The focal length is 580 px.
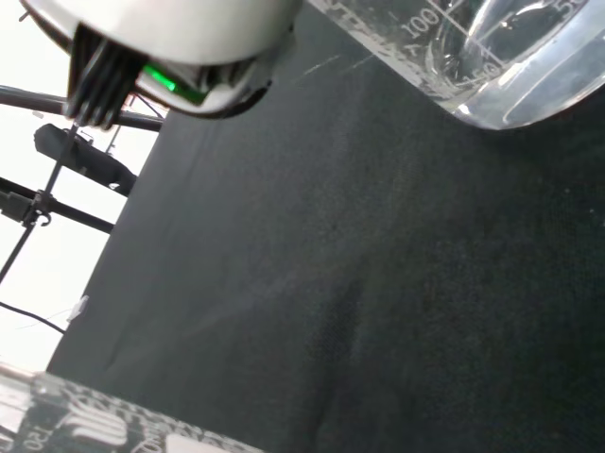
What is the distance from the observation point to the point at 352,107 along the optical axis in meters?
0.231

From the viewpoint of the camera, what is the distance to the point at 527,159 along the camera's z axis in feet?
0.427

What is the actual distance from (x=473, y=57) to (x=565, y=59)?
0.019m

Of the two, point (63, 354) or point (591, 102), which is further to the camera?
point (63, 354)

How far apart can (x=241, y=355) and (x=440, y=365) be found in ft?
0.330

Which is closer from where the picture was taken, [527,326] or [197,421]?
[527,326]

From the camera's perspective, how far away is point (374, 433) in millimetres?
130

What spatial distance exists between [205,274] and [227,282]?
3.6cm

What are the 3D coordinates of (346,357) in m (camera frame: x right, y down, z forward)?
(0.011, 0.034, 0.153)

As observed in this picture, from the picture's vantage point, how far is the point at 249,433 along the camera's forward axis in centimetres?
17.7

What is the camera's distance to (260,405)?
0.179 meters

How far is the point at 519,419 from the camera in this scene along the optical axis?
0.332 ft

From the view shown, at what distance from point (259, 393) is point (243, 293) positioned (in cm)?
5.8

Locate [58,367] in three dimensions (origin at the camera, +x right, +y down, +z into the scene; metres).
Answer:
(-0.222, 0.126, 0.523)

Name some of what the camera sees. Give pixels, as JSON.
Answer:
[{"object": "graduated beaker", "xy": [492, 58]}]

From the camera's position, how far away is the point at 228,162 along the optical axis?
1.173ft

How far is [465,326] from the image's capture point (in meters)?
0.122

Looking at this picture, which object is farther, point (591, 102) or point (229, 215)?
point (229, 215)
